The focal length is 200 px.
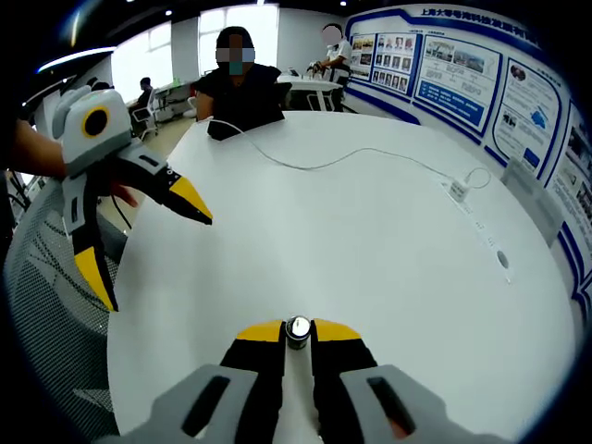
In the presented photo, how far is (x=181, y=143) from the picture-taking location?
1.340 ft

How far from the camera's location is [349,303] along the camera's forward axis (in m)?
0.169

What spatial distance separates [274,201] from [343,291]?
150mm

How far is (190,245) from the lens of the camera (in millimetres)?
202

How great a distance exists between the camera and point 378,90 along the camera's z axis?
2.551 m

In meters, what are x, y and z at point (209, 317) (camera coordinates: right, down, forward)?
(-0.082, 0.080, 0.151)

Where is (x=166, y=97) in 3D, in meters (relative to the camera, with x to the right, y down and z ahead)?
(-2.892, -2.853, 2.747)

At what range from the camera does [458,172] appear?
411 mm

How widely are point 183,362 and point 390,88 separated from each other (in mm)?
3543

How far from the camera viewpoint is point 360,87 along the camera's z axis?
3021mm

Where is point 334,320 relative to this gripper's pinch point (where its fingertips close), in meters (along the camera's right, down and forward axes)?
(0.027, 0.019, 0.033)

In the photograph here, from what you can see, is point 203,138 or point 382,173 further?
point 203,138

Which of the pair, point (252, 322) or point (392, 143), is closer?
point (252, 322)

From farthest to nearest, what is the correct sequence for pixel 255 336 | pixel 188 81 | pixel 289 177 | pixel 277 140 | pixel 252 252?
1. pixel 188 81
2. pixel 277 140
3. pixel 289 177
4. pixel 252 252
5. pixel 255 336

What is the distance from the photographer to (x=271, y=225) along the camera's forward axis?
23.1 cm

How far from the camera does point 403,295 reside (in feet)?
0.573

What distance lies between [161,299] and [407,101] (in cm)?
318.6

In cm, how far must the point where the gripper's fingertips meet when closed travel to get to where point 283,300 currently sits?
4.8

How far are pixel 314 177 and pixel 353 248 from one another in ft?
0.475

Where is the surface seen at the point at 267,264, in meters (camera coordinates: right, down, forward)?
(-0.032, 0.036, 0.195)

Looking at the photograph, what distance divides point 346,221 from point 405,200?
12.8 centimetres

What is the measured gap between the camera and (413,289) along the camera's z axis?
7.07 inches

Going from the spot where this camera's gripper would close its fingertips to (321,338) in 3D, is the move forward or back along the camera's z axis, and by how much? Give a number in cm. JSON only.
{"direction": "back", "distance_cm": 4.3}

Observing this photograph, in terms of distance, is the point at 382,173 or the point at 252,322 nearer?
the point at 252,322

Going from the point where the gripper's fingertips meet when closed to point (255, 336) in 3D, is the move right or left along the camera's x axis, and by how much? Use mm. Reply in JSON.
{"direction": "left", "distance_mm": 25}

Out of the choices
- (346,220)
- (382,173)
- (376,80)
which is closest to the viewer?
(346,220)

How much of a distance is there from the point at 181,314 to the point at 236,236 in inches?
4.23
